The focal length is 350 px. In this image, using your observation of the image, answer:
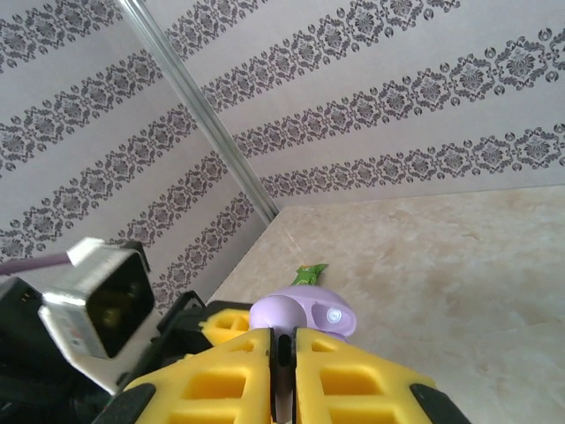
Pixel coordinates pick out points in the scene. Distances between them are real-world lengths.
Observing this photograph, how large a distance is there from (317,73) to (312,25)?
8.3 cm

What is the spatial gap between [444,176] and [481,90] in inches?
6.67

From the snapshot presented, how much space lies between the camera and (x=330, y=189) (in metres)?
0.819

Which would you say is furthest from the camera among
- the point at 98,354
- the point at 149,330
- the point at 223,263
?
the point at 223,263

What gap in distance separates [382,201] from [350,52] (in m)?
0.310

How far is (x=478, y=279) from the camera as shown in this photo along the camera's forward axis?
0.474m

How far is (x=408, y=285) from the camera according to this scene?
53.0 centimetres

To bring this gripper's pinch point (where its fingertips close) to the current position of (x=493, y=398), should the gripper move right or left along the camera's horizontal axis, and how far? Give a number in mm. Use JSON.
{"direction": "right", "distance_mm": 218}

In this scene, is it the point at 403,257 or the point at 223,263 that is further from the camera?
the point at 223,263

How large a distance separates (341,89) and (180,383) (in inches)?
24.96

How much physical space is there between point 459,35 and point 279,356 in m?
0.537

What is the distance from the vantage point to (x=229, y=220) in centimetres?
91.2

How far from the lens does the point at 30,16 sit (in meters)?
0.618

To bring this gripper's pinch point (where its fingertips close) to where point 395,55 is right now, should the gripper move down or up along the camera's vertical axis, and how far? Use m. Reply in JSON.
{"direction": "up", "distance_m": 0.285}

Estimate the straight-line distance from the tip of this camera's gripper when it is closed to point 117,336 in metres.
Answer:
0.115

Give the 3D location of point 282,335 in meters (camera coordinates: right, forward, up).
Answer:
(0.000, 0.088, -0.030)

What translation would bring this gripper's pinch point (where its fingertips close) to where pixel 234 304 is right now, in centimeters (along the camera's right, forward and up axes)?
(-3.0, 11.7, -1.8)

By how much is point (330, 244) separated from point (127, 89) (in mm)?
541

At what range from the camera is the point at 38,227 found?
2.019 feet

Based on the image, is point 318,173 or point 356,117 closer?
point 356,117

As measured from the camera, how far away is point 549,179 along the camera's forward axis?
21.01 inches

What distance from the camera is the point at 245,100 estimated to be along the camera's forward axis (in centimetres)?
77.4

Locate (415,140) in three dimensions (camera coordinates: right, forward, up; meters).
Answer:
(0.236, 0.616, 0.133)

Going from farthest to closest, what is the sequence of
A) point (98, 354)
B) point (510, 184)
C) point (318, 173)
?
point (318, 173), point (510, 184), point (98, 354)

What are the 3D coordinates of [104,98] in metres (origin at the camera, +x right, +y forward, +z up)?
(-0.363, 0.702, 0.239)

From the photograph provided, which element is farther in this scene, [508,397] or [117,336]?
[508,397]

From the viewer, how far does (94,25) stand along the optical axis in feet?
2.268
